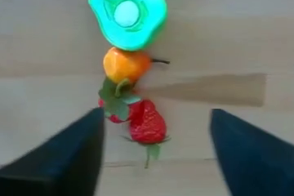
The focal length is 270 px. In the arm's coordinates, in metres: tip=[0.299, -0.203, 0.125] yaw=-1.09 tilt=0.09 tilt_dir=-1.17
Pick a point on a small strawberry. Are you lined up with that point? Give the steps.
Small strawberry: at (145, 122)
Going straight down, the gripper lands at: (135, 58)
Gap right in the picture ≈ 0.008 m
Gap up in the picture ≈ -0.054 m
Picture right, in the arm's axes = (cos(yaw), sin(yaw)) = (cos(-1.09), sin(-1.09)) = (0.462, -0.887)
Picture up, in the arm's axes = (-sin(yaw), cos(yaw)) = (0.887, 0.462)
Move = gap right * picture right + gap up * picture up = 0.008 * (0.462, -0.887) + (-0.054) * (0.887, 0.462) = (-0.044, -0.032) m
Target = tip + move = (0.299, -0.203) + (-0.044, -0.032) = (0.255, -0.235) m
Distance to move = sqrt((-0.044)^2 + (-0.032)^2) = 0.054 m
Lined up (within 0.02 m)? 0.054 >= 0.02, so no
